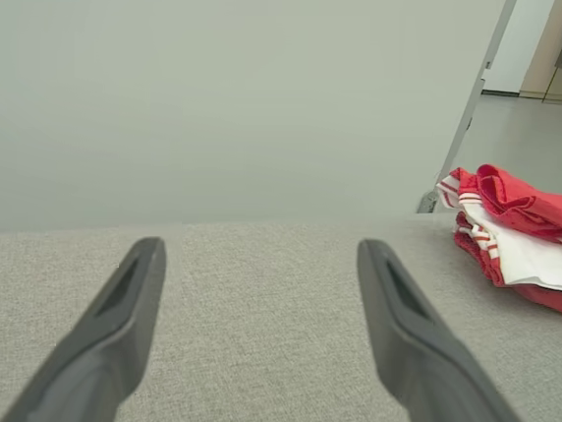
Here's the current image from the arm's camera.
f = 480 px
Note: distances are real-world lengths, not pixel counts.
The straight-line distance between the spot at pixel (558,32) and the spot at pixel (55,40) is 395.8 centimetres.
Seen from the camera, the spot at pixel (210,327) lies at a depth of 28.3 centimetres.
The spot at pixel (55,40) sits 55.4 centimetres from the camera.
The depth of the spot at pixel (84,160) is 63.8 centimetres.
